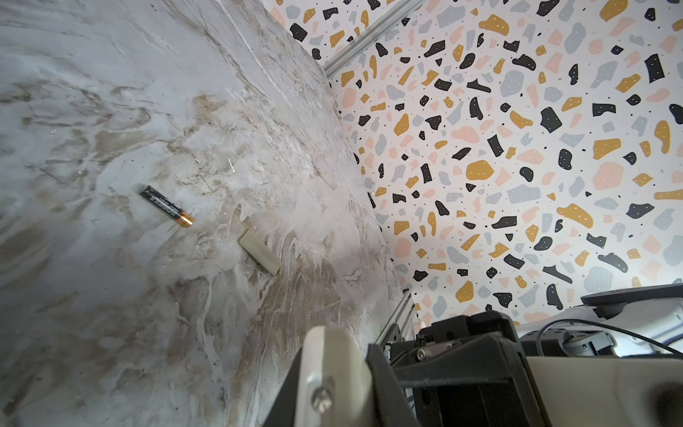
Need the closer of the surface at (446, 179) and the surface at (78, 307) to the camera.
the surface at (78, 307)

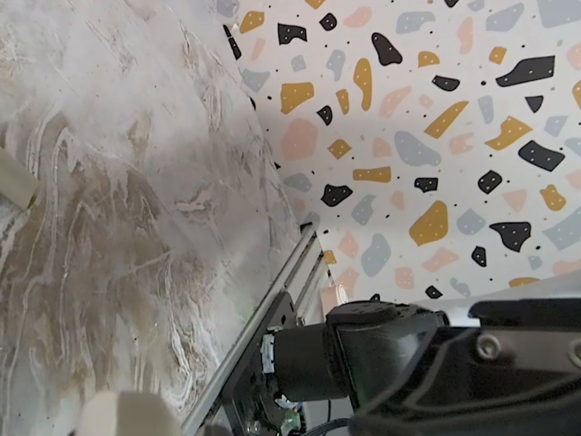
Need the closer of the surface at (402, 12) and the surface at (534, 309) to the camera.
the surface at (534, 309)

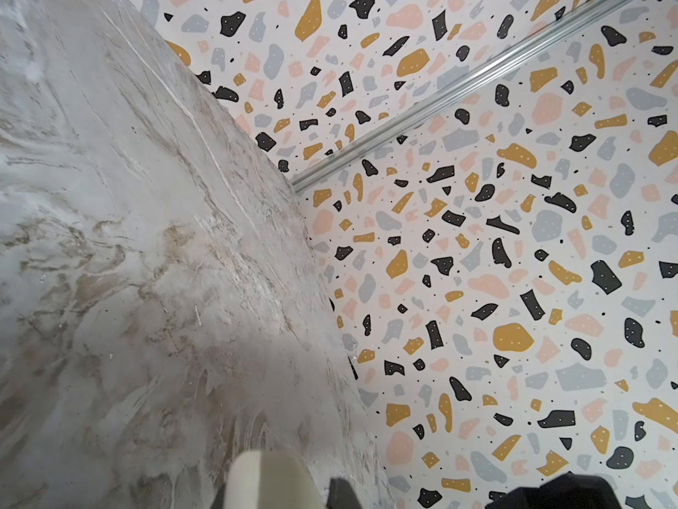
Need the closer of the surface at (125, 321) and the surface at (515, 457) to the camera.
the surface at (125, 321)

